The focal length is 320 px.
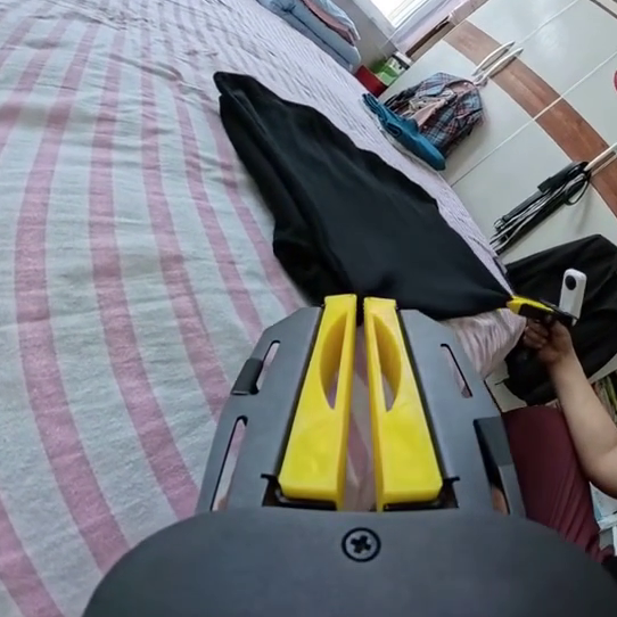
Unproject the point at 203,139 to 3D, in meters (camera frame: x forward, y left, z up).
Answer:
(0.289, 0.110, 0.167)

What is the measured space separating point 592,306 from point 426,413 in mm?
1935

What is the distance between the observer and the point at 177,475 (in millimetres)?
129

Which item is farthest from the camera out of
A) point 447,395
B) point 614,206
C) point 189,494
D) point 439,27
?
point 439,27

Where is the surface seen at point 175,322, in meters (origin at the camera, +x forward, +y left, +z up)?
(0.169, 0.073, -0.008)

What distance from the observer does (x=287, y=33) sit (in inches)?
41.52

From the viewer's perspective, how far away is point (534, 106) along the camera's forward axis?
1.509m

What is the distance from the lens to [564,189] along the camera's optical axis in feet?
4.611

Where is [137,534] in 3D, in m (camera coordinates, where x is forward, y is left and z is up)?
(0.103, 0.073, -0.092)

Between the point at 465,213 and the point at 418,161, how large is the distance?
0.287 m

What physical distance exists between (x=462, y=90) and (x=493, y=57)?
17.47 inches

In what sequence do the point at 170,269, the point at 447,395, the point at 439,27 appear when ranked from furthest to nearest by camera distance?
the point at 439,27
the point at 170,269
the point at 447,395

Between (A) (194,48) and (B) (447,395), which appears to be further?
(A) (194,48)

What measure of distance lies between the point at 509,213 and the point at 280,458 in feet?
7.059

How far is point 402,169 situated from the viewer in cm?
84.6

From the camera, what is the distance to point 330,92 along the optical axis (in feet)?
2.834

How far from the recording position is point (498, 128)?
1698 millimetres

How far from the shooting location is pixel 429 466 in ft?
0.209

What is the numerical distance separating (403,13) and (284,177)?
3228mm

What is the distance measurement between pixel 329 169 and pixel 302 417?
41.0cm

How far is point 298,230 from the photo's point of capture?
263 millimetres

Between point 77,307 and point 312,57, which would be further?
point 312,57

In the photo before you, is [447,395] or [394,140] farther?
[394,140]
